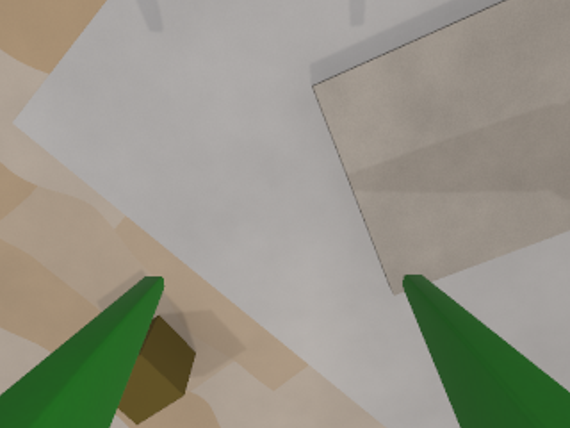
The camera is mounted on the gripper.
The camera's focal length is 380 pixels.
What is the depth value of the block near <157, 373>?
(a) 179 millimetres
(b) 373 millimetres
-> (a)
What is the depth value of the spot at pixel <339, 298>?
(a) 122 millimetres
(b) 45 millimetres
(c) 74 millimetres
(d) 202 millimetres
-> (d)
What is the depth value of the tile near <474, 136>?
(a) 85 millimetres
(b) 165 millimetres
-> (b)
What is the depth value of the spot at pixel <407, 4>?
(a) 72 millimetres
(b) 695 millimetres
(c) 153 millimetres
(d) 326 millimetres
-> (c)
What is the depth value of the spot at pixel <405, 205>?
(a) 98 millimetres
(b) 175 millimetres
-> (b)
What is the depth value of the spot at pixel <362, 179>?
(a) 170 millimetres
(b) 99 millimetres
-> (a)
